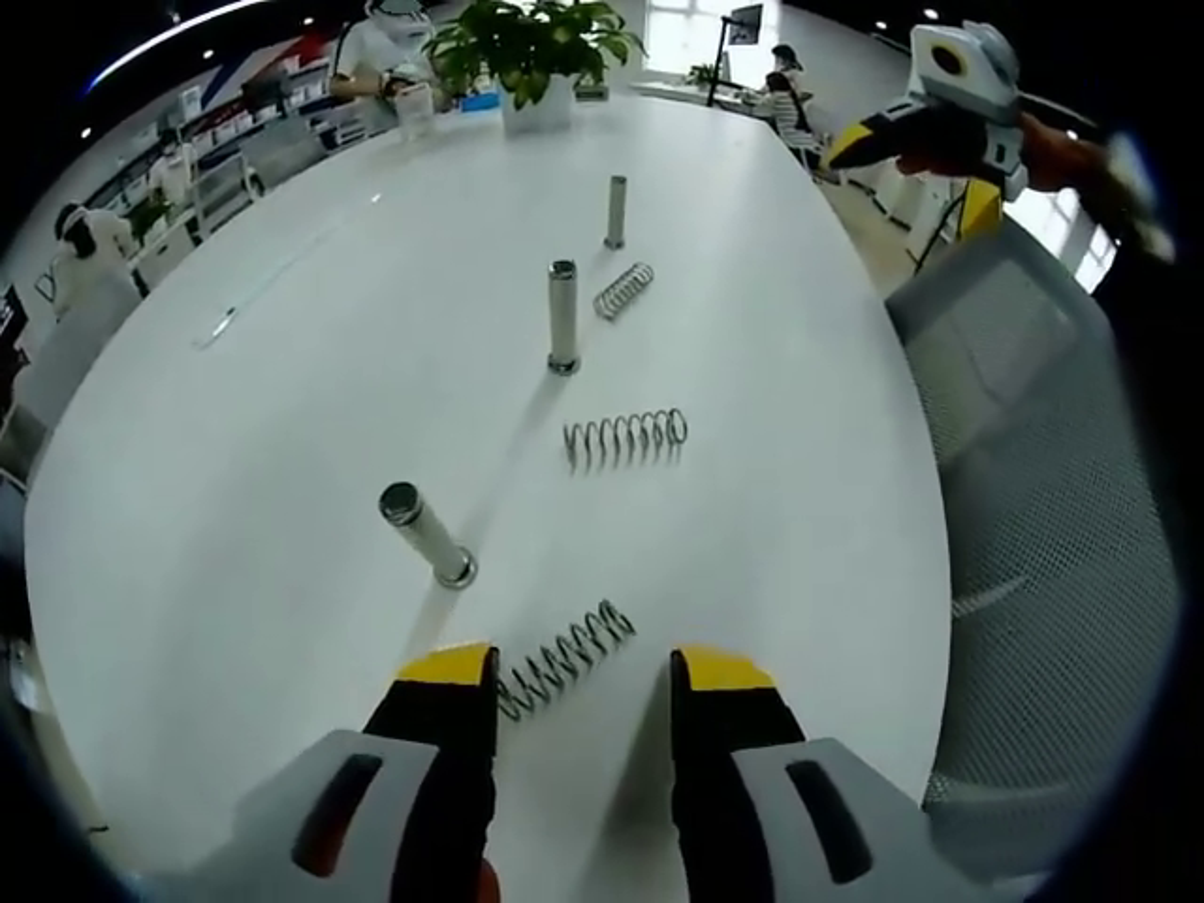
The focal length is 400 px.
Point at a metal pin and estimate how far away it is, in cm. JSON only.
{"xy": [561, 273], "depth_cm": 14.6}
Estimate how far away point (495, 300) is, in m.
0.227
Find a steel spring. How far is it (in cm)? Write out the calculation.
Pixel: (646, 431)
Opposite edges: (564, 446), (687, 429)
Span in pixels = √((687 − 564)² + (446 − 429)²) = 124 px
Physical span ≈ 5.7 cm
Distance = focal length × physical span / span in pixels = 400 × 5.7 / 124 = 18.4 cm
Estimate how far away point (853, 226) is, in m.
2.376
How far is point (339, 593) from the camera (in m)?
0.132
